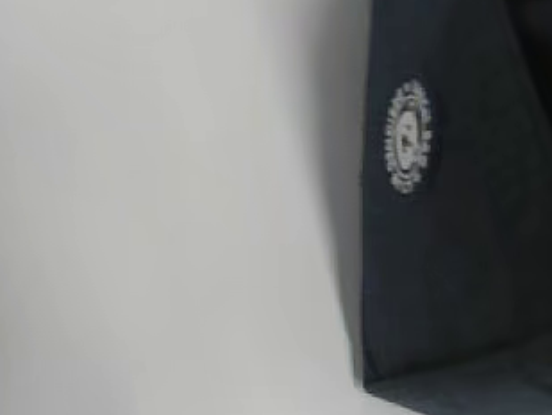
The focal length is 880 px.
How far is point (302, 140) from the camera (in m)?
0.321
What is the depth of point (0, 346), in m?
0.274
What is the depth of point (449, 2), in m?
0.242
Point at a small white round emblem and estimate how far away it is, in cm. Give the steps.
Location: (411, 117)
Edge pixels: (409, 83), (409, 194)
Apparent size = 194 − 83 = 111 px
Actual size ≈ 3.4 cm
Distance from the camera = focal length × actual size / apparent size = 880 × 3.4 / 111 = 27.0 cm
